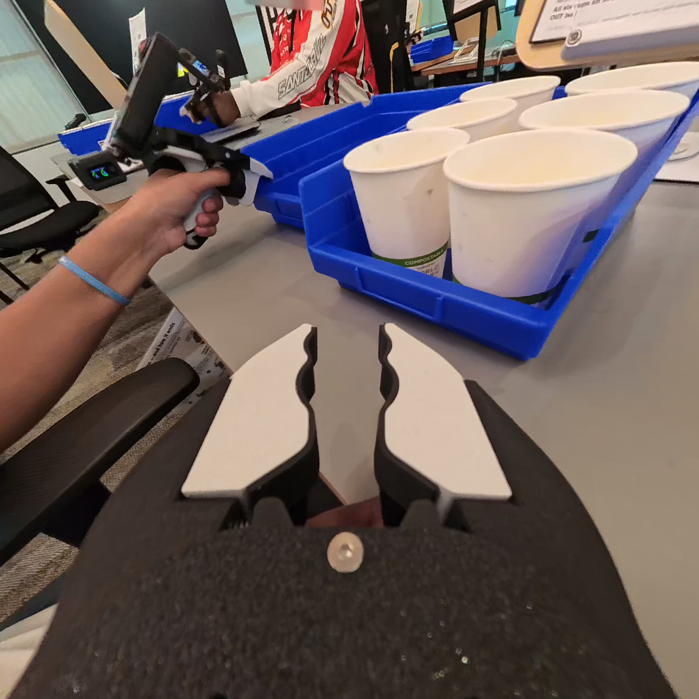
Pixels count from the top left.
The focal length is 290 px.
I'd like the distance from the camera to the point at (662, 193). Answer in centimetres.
approx. 31.8 cm
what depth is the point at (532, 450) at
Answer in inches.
approx. 2.8 in
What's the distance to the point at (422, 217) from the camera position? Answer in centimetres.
approx. 21.3 cm
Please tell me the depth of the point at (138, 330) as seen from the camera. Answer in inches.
approx. 67.3 in
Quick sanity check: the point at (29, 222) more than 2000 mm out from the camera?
yes
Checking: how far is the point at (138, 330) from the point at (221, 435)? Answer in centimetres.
approx. 202.9 cm
